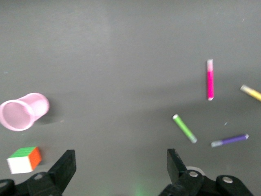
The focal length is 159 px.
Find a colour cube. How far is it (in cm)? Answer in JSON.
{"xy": [24, 159], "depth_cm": 50.9}
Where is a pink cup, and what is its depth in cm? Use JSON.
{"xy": [23, 111], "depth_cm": 50.0}
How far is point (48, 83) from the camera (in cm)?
50.3
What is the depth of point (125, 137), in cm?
56.3
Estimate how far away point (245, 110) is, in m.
0.550
